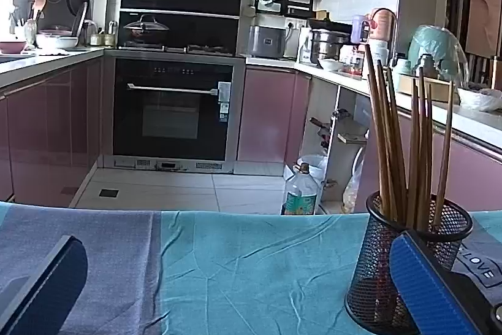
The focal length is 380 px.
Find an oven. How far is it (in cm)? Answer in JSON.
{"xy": [174, 106], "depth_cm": 238.1}
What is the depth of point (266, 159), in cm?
258.1
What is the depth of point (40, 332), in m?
0.075
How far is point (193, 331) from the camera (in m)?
0.249
